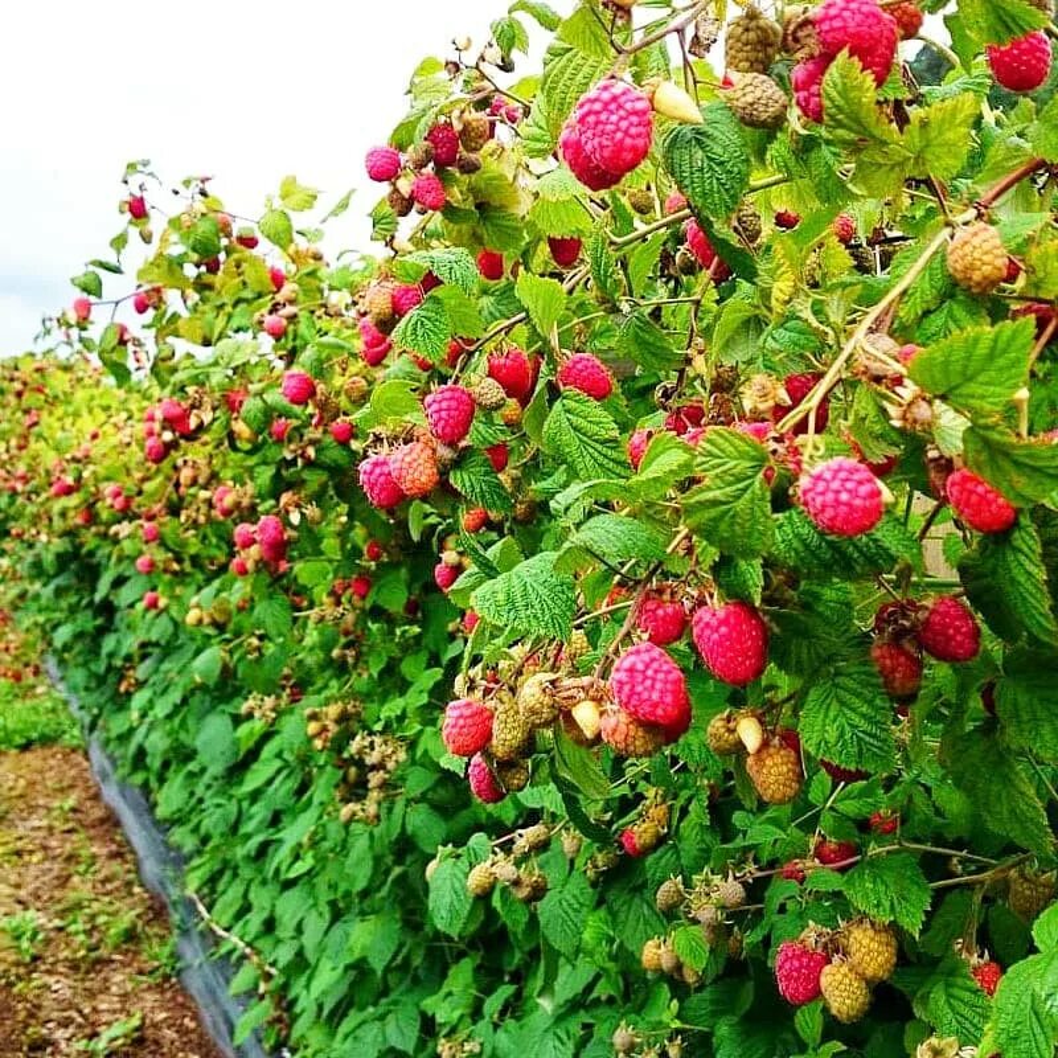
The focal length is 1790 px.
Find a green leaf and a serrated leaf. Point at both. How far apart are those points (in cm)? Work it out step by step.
Green leaf: at (732, 495), depth ≈ 46.4 cm
Serrated leaf: at (977, 366), depth ≈ 45.0 cm
Gap across the image ≈ 6.8 cm
Depth gap = 46.4 - 45.0 = 1.4 cm
Distance = √(gap across the image² + depth gap²) = √(6.8² + 1.4²) = 6.9 cm
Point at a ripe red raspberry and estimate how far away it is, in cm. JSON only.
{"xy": [615, 126], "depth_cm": 49.1}
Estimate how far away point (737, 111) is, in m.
0.498
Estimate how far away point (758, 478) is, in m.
0.464
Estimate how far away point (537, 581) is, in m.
0.557
